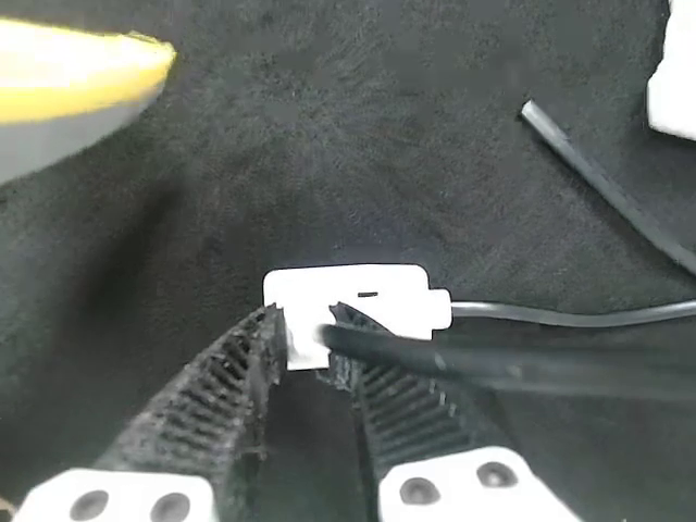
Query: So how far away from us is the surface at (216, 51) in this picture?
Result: 0.163 meters
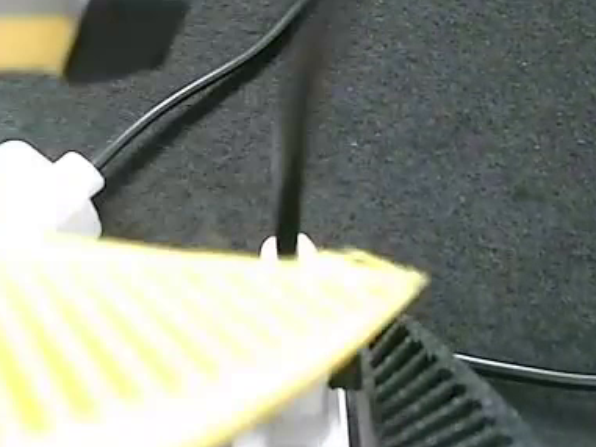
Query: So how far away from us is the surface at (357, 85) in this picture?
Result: 0.199 meters
